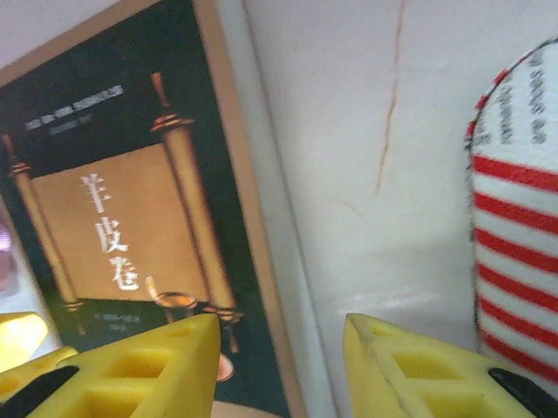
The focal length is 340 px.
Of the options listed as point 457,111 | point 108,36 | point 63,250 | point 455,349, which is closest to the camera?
point 455,349

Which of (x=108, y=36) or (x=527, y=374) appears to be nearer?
(x=527, y=374)

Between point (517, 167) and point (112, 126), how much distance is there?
0.412 ft

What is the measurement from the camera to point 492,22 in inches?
3.29

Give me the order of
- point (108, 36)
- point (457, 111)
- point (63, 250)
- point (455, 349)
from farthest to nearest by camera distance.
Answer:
point (63, 250), point (108, 36), point (457, 111), point (455, 349)

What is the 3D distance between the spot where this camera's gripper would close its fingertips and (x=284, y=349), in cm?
3.0

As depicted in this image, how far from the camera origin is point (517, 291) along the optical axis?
0.247ft

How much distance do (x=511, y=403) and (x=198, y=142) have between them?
101 millimetres

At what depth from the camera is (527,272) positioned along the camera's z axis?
7.3 cm

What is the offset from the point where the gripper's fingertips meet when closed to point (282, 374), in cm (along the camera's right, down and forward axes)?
(0.1, 2.6, 2.8)

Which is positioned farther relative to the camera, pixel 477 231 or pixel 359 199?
pixel 359 199

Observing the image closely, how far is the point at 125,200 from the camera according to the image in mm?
131

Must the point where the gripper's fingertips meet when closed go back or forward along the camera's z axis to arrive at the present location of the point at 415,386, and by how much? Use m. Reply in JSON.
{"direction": "back", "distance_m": 0.035}

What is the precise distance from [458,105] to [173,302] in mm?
119

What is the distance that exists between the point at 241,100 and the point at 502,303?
0.291 feet

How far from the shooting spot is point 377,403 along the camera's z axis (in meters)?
0.064

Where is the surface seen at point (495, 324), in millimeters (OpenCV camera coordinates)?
(52, 28, 81)

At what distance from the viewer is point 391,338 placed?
0.076 metres

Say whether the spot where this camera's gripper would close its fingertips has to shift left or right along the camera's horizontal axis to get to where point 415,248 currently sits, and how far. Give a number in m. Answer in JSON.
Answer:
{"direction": "right", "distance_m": 0.042}

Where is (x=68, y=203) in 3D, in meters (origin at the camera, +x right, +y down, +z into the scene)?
(-0.089, -0.002, 0.146)

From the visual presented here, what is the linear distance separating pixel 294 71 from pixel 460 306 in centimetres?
8.9

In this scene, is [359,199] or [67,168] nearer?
[359,199]

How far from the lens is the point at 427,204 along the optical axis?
0.330ft

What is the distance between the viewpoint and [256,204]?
4.36 inches

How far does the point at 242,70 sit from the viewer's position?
108mm

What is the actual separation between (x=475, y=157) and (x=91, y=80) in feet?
0.420

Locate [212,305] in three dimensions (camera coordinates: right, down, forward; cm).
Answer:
(-2.4, 3.6, 12.6)
